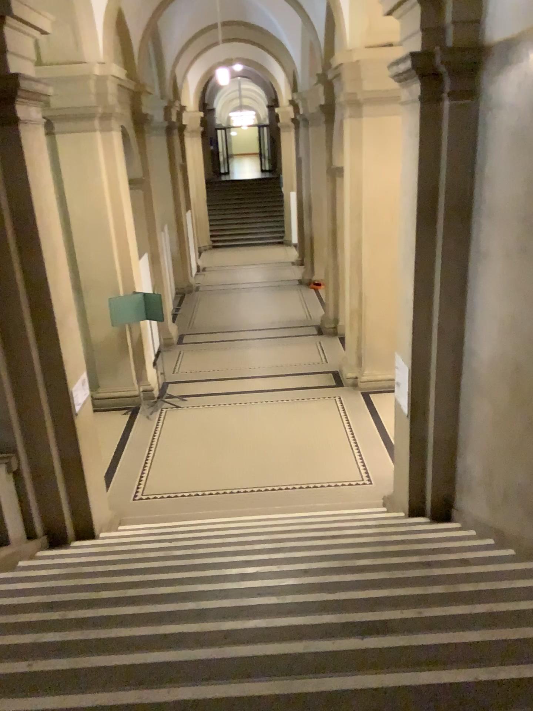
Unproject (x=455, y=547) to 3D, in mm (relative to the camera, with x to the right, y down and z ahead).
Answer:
(1249, 1311, 3869)

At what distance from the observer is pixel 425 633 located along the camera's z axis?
8.18 feet

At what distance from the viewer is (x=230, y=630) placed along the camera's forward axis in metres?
2.57

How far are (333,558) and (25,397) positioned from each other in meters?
2.71

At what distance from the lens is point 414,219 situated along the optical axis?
4508 mm

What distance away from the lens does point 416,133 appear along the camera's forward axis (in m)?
4.37

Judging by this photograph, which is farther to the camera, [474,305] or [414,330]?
[414,330]

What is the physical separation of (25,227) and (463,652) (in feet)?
13.2

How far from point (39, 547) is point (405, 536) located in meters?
2.93

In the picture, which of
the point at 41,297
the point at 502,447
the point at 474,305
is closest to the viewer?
the point at 502,447

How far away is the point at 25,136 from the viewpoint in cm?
486

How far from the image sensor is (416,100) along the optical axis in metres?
4.30

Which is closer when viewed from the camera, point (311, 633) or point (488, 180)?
point (311, 633)

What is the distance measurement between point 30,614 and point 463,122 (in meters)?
4.04

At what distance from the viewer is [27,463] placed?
4777mm

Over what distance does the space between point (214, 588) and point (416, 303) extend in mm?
2609

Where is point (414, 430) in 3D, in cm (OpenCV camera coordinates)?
(123, 69, 489)

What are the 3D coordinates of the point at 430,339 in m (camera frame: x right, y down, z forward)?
(1.31, -0.07, 4.66)

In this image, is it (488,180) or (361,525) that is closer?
(488,180)

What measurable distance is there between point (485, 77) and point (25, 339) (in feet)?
12.4

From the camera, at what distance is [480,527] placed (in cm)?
427

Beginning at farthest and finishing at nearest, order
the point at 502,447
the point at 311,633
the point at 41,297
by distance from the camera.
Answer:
1. the point at 41,297
2. the point at 502,447
3. the point at 311,633

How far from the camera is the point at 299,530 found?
15.6ft
